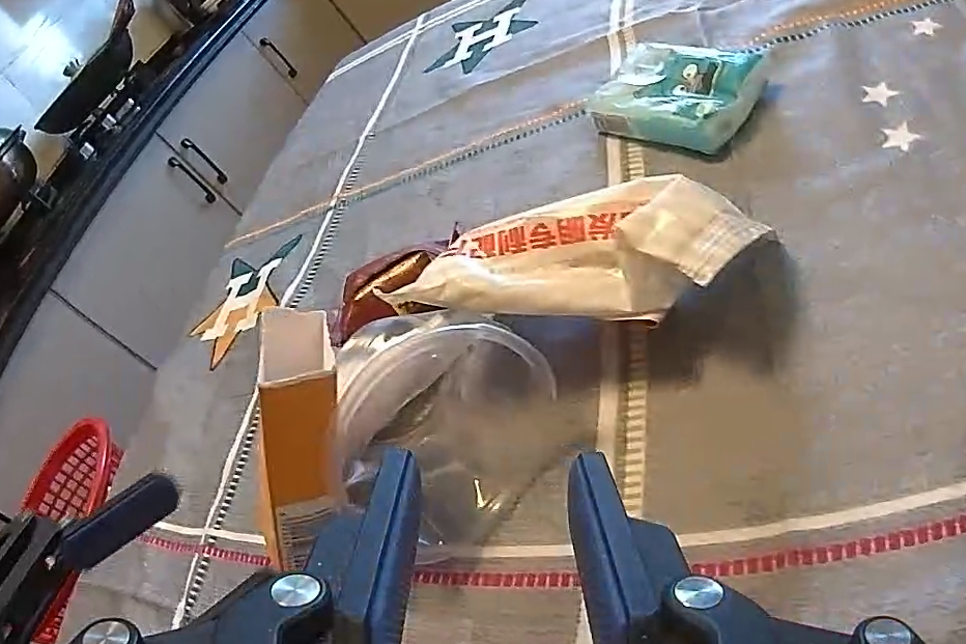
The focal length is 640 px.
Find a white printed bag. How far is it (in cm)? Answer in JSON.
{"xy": [585, 262], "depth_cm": 19.5}
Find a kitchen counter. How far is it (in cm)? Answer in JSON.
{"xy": [87, 169], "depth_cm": 106.2}
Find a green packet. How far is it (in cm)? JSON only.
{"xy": [683, 91], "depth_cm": 26.3}
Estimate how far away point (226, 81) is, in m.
1.263
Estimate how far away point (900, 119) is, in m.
0.210
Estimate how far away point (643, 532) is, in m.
0.092
